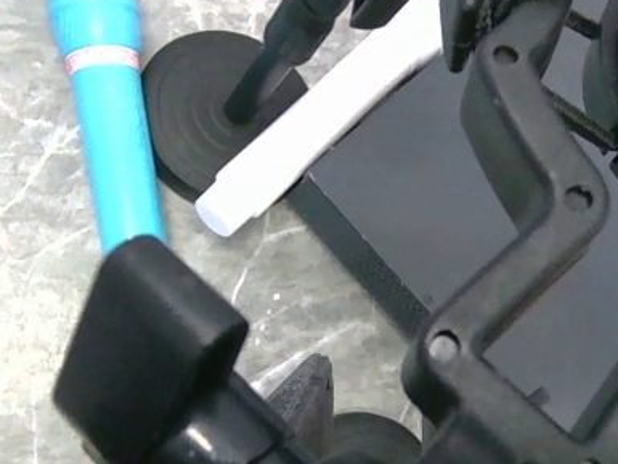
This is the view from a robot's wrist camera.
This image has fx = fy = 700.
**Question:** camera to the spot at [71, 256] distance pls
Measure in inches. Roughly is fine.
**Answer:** 15 inches

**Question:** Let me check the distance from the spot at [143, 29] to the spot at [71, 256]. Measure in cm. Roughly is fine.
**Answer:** 14 centimeters

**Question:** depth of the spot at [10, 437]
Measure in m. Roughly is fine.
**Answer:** 0.36 meters

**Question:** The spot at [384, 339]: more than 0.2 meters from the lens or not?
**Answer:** yep

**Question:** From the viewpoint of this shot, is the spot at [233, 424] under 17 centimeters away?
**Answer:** yep

